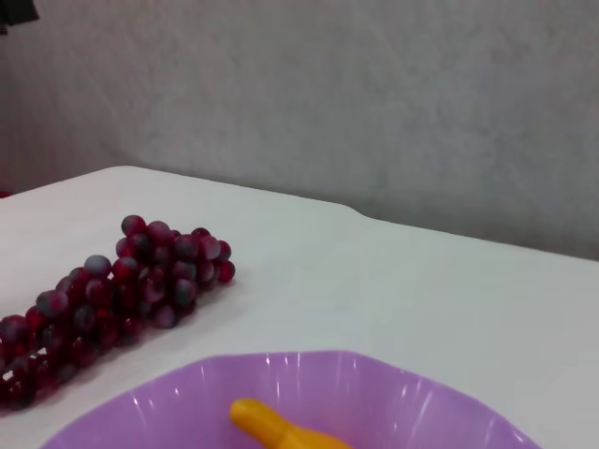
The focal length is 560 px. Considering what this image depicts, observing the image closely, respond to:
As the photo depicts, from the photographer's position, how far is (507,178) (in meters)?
0.552

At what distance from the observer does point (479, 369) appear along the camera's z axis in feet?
1.123

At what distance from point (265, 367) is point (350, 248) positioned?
0.253 meters

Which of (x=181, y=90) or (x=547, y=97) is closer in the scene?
(x=547, y=97)

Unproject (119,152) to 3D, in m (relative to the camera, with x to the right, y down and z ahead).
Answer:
(-0.268, -0.106, 0.819)

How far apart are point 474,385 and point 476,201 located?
285 mm

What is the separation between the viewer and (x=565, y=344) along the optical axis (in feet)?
1.205

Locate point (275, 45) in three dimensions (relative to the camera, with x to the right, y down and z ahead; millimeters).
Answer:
(-34, -201, 634)

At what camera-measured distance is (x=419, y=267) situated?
47.4 cm

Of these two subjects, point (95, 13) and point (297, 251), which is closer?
point (297, 251)

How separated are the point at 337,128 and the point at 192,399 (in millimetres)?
426

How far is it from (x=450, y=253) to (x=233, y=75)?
0.343m

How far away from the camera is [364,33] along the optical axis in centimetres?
58.1

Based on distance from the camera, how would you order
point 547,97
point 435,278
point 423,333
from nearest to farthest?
point 423,333, point 435,278, point 547,97

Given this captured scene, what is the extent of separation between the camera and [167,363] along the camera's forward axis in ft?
1.161

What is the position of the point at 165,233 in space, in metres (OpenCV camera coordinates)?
(-0.103, 0.006, 0.415)

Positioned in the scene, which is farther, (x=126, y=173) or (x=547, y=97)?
(x=126, y=173)

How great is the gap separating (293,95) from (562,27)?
0.921 ft

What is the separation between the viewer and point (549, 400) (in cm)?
31.6

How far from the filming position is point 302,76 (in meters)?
0.630

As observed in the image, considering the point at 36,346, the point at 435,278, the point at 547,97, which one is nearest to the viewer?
the point at 36,346

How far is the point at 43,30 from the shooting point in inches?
31.91
